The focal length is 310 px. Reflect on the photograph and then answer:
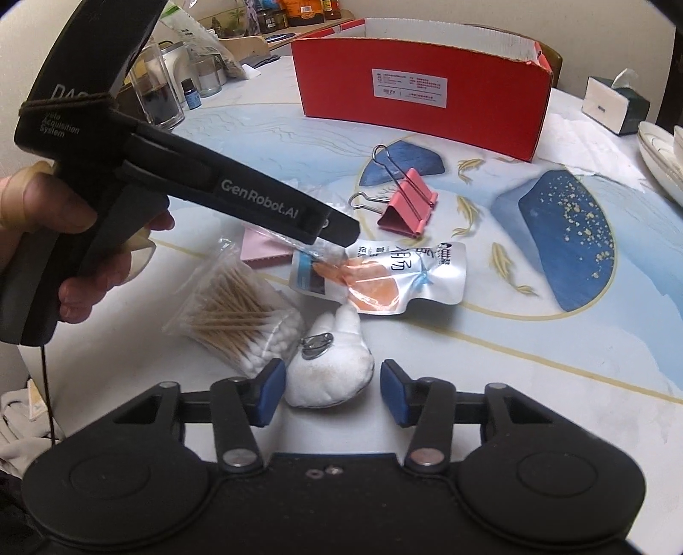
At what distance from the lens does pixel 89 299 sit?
12.4cm

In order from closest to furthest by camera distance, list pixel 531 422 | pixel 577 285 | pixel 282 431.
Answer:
pixel 531 422, pixel 282 431, pixel 577 285

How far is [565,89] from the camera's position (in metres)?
0.777

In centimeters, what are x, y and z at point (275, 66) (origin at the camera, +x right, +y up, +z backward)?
(-13.0, 50.1, -57.0)

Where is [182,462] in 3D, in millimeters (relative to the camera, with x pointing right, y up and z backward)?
(-30, -33, -50)

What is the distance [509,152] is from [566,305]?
0.608ft

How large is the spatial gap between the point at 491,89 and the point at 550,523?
32.1 centimetres

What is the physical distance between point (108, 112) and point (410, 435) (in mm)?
197

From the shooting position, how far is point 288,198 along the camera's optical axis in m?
0.120

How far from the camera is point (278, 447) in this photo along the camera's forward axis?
0.153m

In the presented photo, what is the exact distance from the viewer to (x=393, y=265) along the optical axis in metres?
0.189

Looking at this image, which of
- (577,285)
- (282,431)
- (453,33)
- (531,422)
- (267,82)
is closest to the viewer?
(531,422)

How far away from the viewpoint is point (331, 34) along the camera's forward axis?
324mm

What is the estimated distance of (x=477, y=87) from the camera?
0.768 feet

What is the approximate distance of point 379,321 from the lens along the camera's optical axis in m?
0.190

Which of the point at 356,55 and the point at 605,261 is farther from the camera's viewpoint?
the point at 356,55

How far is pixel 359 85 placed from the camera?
29.6 centimetres

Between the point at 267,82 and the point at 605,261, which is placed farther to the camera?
the point at 267,82

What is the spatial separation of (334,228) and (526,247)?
152mm

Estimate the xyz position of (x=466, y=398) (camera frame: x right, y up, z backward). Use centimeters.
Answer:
(4.0, -3.3, -8.7)

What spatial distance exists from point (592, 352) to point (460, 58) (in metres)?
0.267

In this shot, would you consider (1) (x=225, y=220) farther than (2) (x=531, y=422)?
Yes

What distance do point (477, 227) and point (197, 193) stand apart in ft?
0.664
